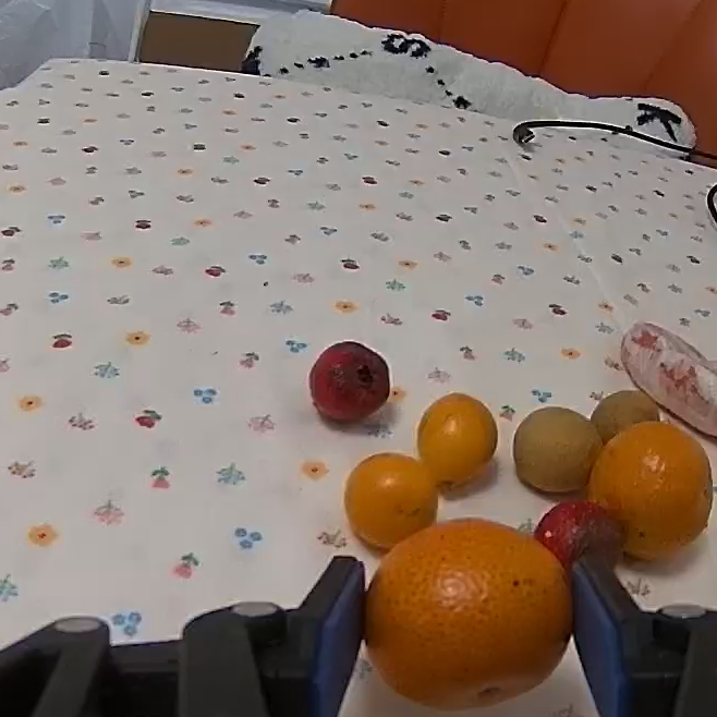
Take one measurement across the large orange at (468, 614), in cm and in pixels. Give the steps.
Real size ≈ 3.5 cm
Opposite edges: (468, 519), (468, 707)
Size in pixels = 707 - 519 = 188 px
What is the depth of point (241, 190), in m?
0.35
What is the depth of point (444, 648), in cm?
13.4
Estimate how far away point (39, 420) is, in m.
0.21
